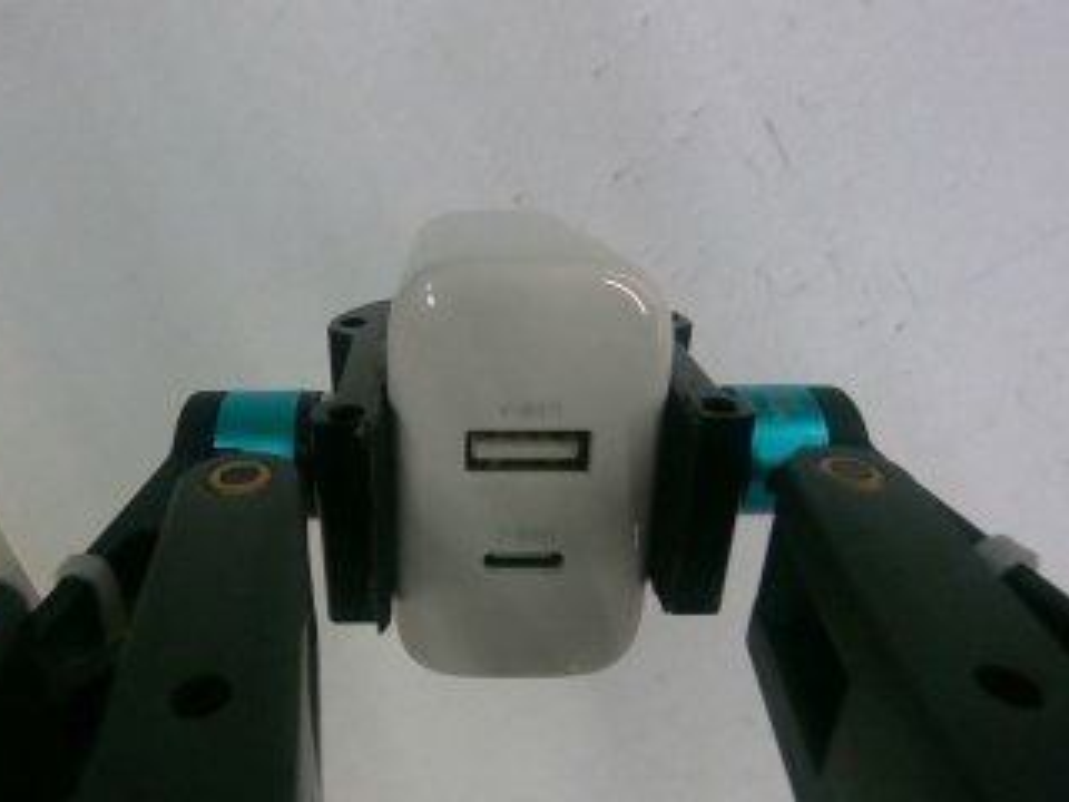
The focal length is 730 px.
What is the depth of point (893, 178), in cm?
19.6
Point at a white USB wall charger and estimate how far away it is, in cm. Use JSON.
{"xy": [529, 345], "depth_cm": 8.3}
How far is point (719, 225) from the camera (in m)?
0.197
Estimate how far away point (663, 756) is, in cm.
20.3
